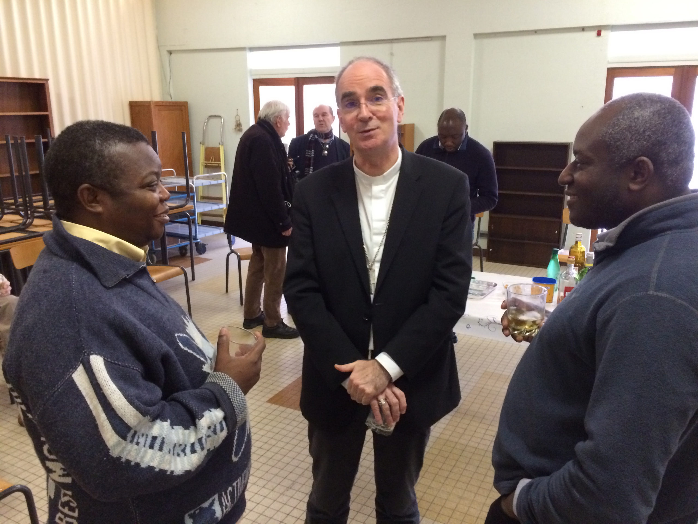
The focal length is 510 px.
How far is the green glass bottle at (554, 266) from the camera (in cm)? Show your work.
Opposite edges: (556, 248), (555, 280)
Actual size ≈ 15.5 cm
Size in pixels = √((556 − 555)² + (280 − 248)²) = 32 px
Distance from the camera = focal length × actual size / size in pixels = 510 × 15.5 / 32 = 247.0 cm
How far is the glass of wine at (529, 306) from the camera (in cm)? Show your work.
Opposite edges: (526, 283), (526, 336)
Actual size ≈ 15.9 cm
Size in pixels = 336 − 283 = 53 px
Distance from the camera = focal length × actual size / size in pixels = 510 × 15.9 / 53 = 153.0 cm
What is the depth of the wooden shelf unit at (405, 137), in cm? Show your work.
Opposite edges: (411, 123), (410, 151)
Actual size ≈ 34.3 cm
Size in pixels = √((411 − 410)² + (151 − 123)²) = 28 px
Distance from the camera = focal length × actual size / size in pixels = 510 × 34.3 / 28 = 624.8 cm
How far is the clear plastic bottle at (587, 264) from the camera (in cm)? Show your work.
Opposite edges: (593, 251), (579, 281)
Actual size ≈ 16.2 cm
Size in pixels = √((593 − 579)² + (281 − 251)²) = 33 px
Distance from the camera = focal length × actual size / size in pixels = 510 × 16.2 / 33 = 250.4 cm
